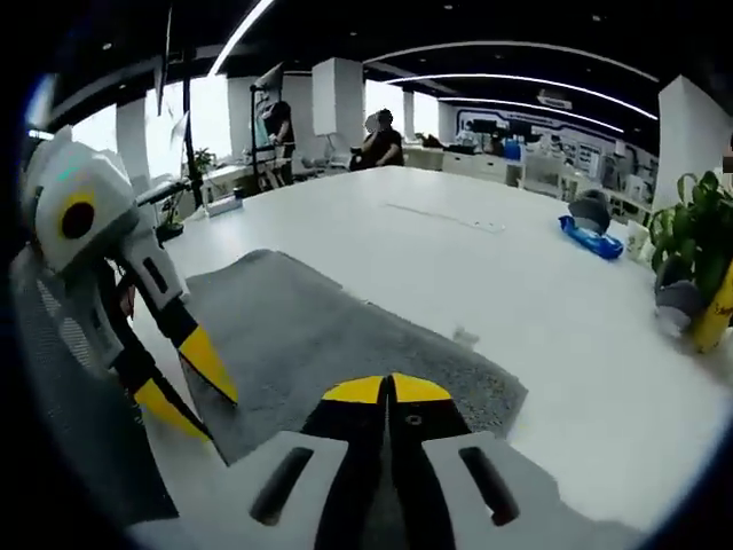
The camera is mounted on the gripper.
Q1. Is the towel at pixel (344, 344) further away from the camera than pixel (466, 201)?
A1. No

Q2. Where along the depth axis is pixel (242, 95), counting from the camera, in metres? Tell me briefly.
A2. Depth: 3.08 m.

Q3. Let me know the depth of pixel (511, 299). Answer in metres. Tell me briefly.
A3. It's roughly 0.25 m from the lens.

